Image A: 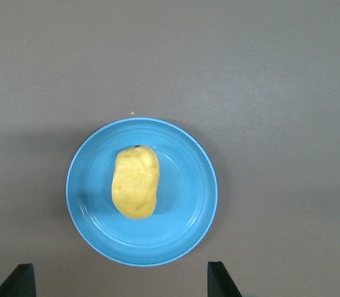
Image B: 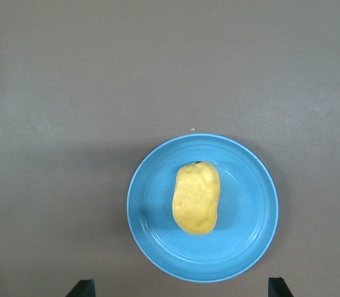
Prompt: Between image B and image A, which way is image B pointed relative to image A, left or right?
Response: left

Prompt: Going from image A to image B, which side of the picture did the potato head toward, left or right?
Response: right

